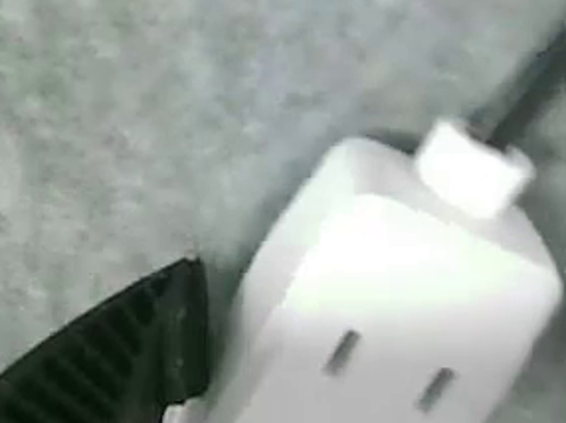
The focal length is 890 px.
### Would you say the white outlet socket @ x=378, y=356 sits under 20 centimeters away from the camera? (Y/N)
Y

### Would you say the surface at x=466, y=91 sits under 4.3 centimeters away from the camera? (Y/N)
N

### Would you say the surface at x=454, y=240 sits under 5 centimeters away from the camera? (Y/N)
N

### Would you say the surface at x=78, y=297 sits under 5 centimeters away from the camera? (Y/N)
N

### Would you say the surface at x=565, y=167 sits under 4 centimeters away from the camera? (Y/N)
N

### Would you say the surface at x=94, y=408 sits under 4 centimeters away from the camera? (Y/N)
N

